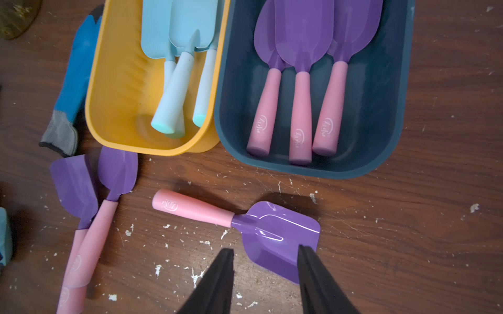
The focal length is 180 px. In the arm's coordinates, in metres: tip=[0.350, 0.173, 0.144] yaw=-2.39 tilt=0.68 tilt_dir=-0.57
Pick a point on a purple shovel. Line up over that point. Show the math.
Purple shovel: at (273, 228)
Going straight down, the gripper lands at: (278, 224)
Offset right in the image ≈ -0.007 m
Offset up in the image ≈ -0.004 m
Image right, in the arm's axes = (cos(yaw), sin(yaw)) = (cos(-2.39), sin(-2.39)) = (-0.731, -0.683)
Image up, in the arm's axes = (-sin(yaw), cos(yaw)) = (0.683, -0.731)
Move = offset right × image right + offset up × image up = -0.007 × (-0.731, -0.683) + (-0.004) × (0.683, -0.731) = (0.002, 0.008) m
Target = tip + move = (0.350, 0.173) + (0.002, 0.008) = (0.352, 0.181) m
Length of the move = √(0.002² + 0.008²) = 0.008 m
Lined up before moving (within 0.02 m)? 0.008 < 0.02, so yes
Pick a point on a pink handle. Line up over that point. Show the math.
Pink handle: at (173, 203)
Going straight down, the gripper lands at: (278, 224)
Offset right in the image ≈ -0.130 m
Offset up in the image ≈ 0.020 m
Image right, in the arm's axes = (cos(yaw), sin(yaw)) = (cos(-2.39), sin(-2.39)) = (-0.731, -0.683)
Image up, in the arm's axes = (-sin(yaw), cos(yaw)) = (0.683, -0.731)
Move = offset right × image right + offset up × image up = -0.130 × (-0.731, -0.683) + 0.020 × (0.683, -0.731) = (0.109, 0.074) m
Target = tip + move = (0.350, 0.173) + (0.109, 0.074) = (0.459, 0.247) m
Length of the move = √(0.109² + 0.074²) = 0.132 m
Lined up before moving (within 0.02 m)? 0.132 ≥ 0.02, so no
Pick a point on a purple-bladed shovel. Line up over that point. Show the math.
Purple-bladed shovel: at (357, 14)
Going straight down, the gripper lands at: (278, 224)
Offset right in the image ≈ 0.093 m
Offset up in the image ≈ 0.221 m
Image right, in the arm's axes = (cos(yaw), sin(yaw)) = (cos(-2.39), sin(-2.39)) = (-0.731, -0.683)
Image up, in the arm's axes = (-sin(yaw), cos(yaw)) = (0.683, -0.731)
Move = offset right × image right + offset up × image up = 0.093 × (-0.731, -0.683) + 0.221 × (0.683, -0.731) = (0.083, -0.225) m
Target = tip + move = (0.350, 0.173) + (0.083, -0.225) = (0.433, -0.052) m
Length of the move = √(0.083² + (-0.225)²) = 0.240 m
Lined up before moving (within 0.02 m)? 0.240 ≥ 0.02, so no
